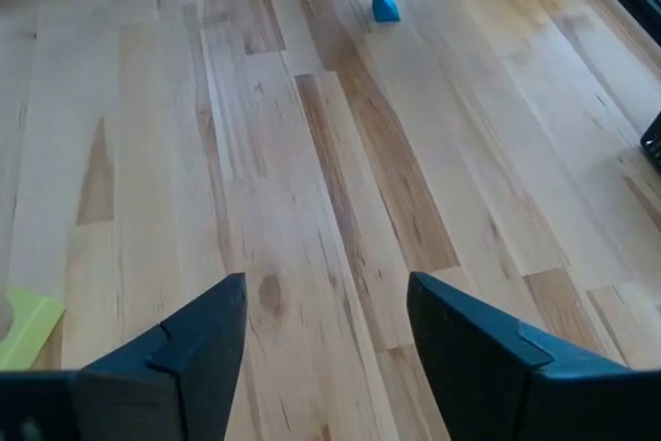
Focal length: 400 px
**Question:** whats the distance to the green arch block located at x=11, y=333 from the gripper fingers
A rough figure will do.
**Answer:** approx. 26 cm

